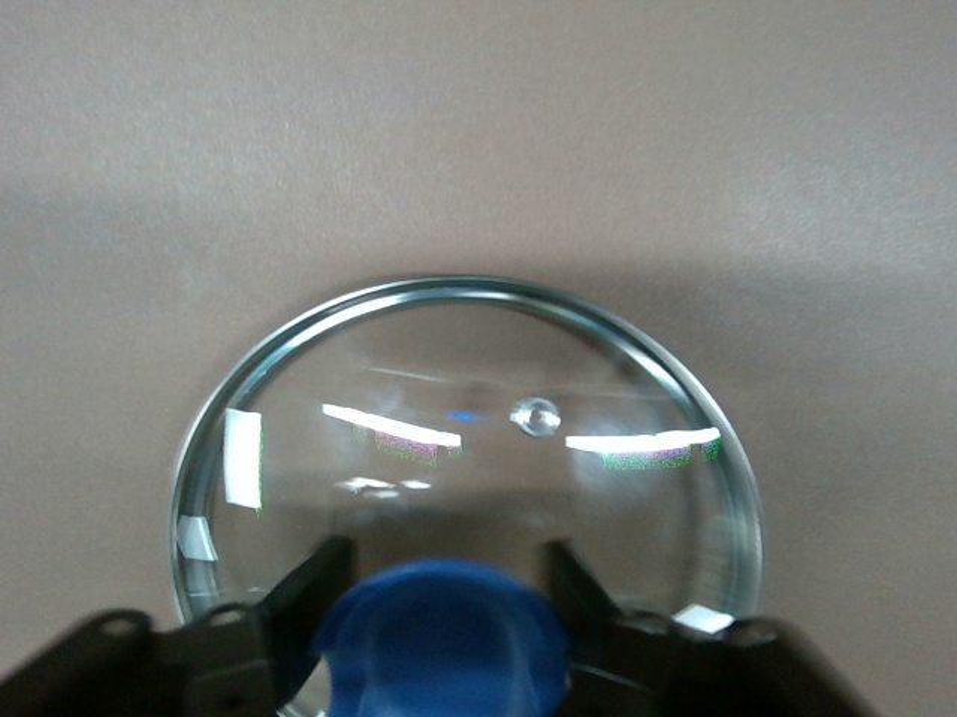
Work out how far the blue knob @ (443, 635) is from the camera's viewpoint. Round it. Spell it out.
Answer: Twelve centimetres
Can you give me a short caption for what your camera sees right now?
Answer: A clear glass lid with a shiny metal rim lies on a brownish-grey surface, with a blue part between dark gripper fingers in front.
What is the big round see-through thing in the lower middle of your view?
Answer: It looks like a glass pot lid with a metal rim.
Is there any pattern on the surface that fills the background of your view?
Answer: No, it is a plain brownish-grey surface with only a fine, faint grain.
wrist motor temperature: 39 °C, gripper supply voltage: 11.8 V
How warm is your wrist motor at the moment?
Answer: 39 °C
